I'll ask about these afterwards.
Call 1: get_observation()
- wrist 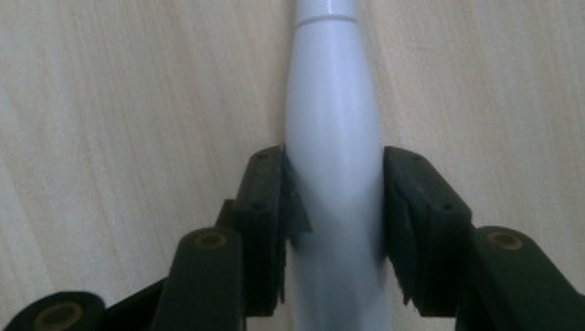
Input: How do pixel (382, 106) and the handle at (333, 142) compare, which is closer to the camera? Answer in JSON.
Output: {"answer": "handle at (333, 142)"}
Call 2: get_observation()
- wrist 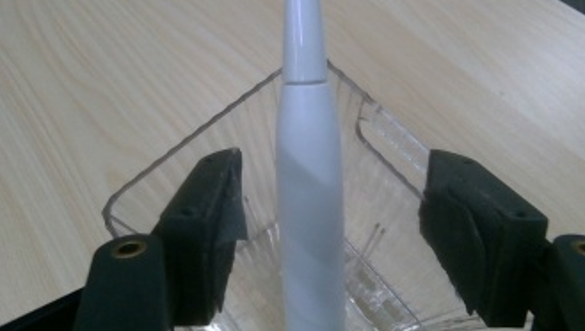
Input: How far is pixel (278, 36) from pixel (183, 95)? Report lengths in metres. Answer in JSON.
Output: {"answer_m": 0.086}
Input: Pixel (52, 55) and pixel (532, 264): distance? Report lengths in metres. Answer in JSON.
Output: {"answer_m": 0.338}
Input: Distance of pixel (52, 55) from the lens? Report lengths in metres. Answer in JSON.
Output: {"answer_m": 0.296}
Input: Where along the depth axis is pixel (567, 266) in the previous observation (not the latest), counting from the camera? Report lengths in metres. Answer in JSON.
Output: {"answer_m": 0.119}
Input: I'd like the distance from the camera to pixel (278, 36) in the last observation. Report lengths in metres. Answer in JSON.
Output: {"answer_m": 0.297}
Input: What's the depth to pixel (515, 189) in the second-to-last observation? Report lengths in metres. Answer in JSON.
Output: {"answer_m": 0.117}
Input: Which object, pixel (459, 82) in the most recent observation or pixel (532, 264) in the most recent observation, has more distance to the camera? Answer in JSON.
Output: {"answer": "pixel (459, 82) in the most recent observation"}
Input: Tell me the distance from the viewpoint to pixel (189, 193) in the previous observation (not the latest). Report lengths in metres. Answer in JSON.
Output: {"answer_m": 0.115}
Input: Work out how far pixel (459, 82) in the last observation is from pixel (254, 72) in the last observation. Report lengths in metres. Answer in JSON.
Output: {"answer_m": 0.147}
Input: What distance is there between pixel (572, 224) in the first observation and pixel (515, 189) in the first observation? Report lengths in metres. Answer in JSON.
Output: {"answer_m": 0.021}
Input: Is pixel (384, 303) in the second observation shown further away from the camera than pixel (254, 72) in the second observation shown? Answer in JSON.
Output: {"answer": false}
